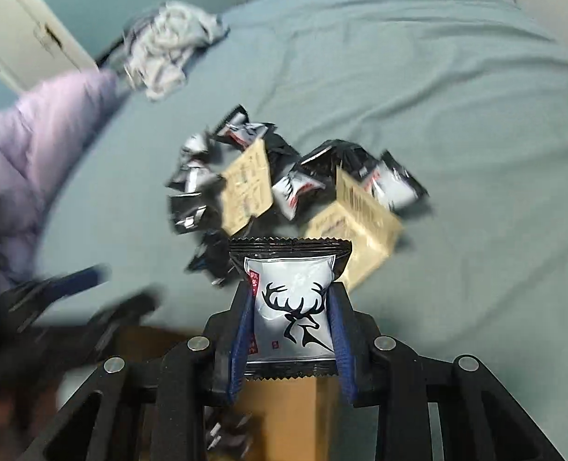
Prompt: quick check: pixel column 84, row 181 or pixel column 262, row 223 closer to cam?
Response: pixel column 262, row 223

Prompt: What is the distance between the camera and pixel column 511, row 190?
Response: 7.8 in

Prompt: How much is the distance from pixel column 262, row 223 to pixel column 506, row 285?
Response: 9.0 in

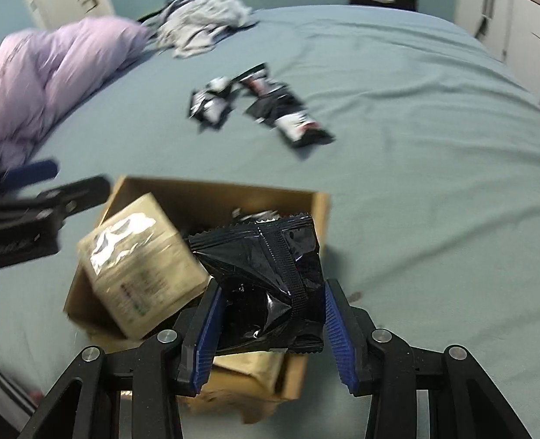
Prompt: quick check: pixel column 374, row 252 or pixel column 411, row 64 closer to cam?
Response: pixel column 374, row 252

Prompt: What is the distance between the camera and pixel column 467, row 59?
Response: 15.1 in

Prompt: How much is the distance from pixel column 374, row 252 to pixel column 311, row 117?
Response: 7.7 in

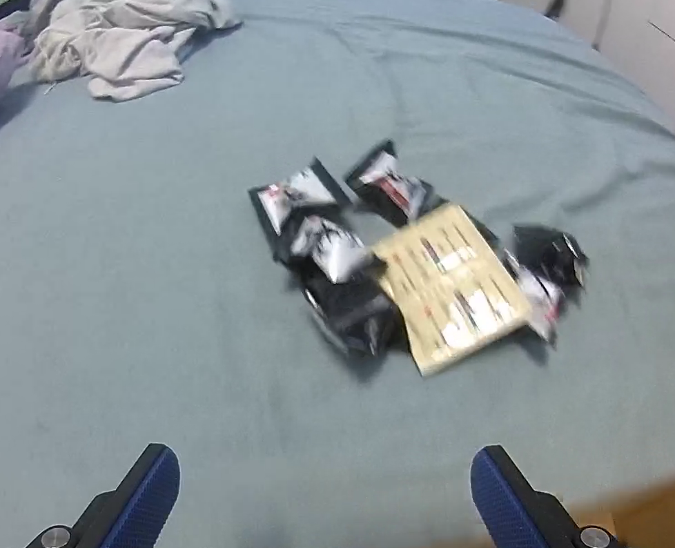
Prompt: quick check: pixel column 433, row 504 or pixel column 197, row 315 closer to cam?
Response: pixel column 433, row 504

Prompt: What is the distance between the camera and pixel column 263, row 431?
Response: 8.4 in

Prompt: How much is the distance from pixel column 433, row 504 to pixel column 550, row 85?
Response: 21.0 in

